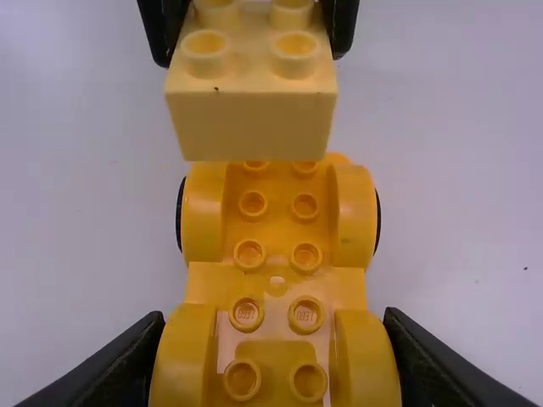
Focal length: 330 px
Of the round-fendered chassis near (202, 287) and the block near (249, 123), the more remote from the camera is the round-fendered chassis.
